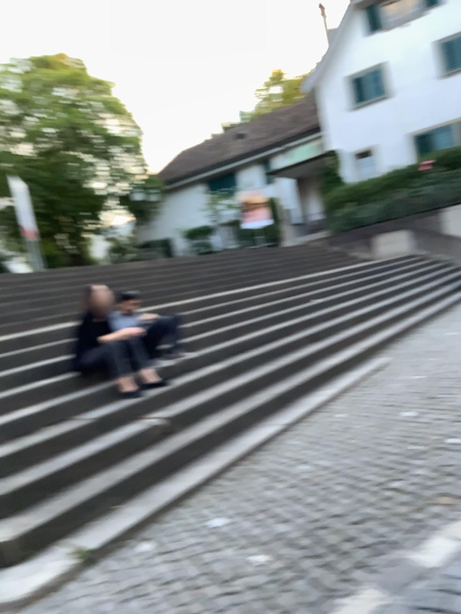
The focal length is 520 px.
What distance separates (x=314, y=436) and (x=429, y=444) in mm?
922

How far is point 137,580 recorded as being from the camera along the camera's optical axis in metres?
2.58

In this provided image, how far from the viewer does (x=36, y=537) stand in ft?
9.54

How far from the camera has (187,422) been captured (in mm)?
4500

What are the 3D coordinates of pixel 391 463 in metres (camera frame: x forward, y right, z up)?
(3.40, 1.07, -1.07)

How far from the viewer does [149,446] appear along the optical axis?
158 inches

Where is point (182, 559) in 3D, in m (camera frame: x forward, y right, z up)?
(2.69, -0.24, -1.35)

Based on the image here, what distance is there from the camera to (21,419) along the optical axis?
4.05 metres

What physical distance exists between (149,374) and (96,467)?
4.81ft

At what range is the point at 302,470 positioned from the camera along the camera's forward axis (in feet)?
11.6

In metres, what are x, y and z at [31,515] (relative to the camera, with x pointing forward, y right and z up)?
(3.00, -1.15, -1.25)

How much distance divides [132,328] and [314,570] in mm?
2996

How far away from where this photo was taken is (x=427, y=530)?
2.55 m

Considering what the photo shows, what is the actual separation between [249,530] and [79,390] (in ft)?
7.73

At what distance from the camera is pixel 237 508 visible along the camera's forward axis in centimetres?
314

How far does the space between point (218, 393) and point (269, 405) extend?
0.50 metres

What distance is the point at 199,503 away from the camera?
3.29 metres
